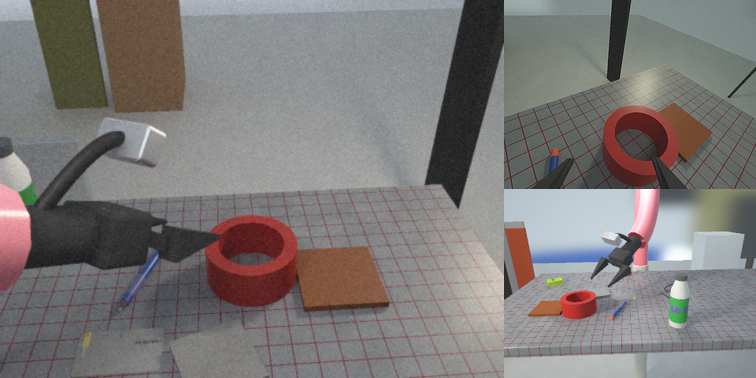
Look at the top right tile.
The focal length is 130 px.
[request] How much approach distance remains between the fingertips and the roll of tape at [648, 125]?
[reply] 10.9 centimetres forward.
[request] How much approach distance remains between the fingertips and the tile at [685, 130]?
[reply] 12.8 centimetres forward.
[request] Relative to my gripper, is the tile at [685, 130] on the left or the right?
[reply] Hmm, right.
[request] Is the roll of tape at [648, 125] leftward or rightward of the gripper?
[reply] Right, no doubt.
